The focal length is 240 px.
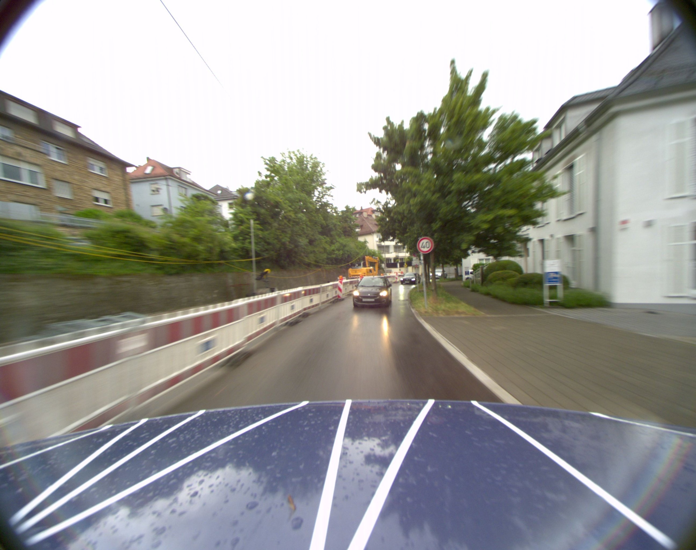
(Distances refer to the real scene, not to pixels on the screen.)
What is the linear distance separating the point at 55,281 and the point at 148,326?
10.0 feet

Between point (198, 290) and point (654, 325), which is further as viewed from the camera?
point (198, 290)

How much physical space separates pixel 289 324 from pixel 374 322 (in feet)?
9.15

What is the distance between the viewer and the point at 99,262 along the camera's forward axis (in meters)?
10.0

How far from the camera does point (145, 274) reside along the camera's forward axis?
1148 centimetres

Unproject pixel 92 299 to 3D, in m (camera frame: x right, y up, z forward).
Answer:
(-9.68, -0.81, 9.20)

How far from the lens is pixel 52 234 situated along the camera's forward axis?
870 centimetres

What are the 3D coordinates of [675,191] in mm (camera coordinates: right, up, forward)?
(9634, 2543, 7210)

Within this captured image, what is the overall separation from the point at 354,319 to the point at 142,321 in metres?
7.98

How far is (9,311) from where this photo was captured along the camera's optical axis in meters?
7.11

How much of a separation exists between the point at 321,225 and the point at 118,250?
92.1ft

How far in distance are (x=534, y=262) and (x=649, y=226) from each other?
7.99 m

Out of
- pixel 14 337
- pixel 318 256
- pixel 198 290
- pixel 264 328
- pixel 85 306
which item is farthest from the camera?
pixel 318 256

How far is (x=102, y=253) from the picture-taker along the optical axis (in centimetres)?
1012

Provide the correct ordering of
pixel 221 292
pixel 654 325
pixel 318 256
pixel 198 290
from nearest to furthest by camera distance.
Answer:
1. pixel 654 325
2. pixel 198 290
3. pixel 221 292
4. pixel 318 256

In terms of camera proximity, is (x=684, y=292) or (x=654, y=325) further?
(x=684, y=292)

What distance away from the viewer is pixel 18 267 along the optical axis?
7493 millimetres

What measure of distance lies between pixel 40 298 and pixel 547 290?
706 inches

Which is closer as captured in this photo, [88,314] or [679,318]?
[679,318]

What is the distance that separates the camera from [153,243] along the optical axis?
12120 millimetres

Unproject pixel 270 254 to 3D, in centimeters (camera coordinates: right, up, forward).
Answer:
(-677, 198, 2090)

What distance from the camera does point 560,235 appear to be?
1167cm

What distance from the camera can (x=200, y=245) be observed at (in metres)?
13.9
